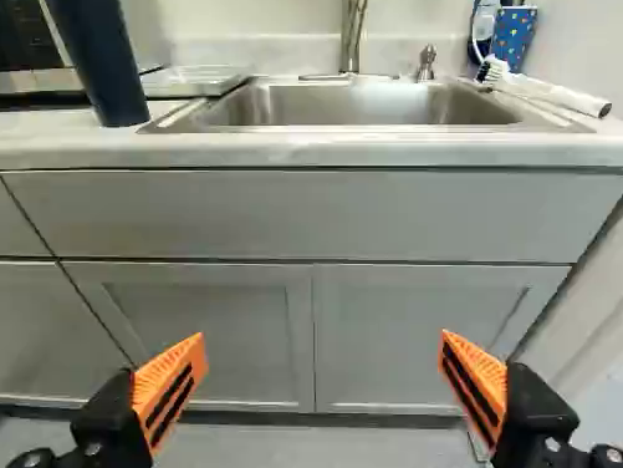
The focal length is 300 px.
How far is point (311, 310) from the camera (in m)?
0.607
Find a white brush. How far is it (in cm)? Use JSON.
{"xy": [495, 75], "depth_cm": 59.4}
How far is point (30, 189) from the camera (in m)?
0.437
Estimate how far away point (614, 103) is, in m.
0.465
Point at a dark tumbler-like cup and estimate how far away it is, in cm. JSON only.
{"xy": [82, 4], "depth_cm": 34.1}
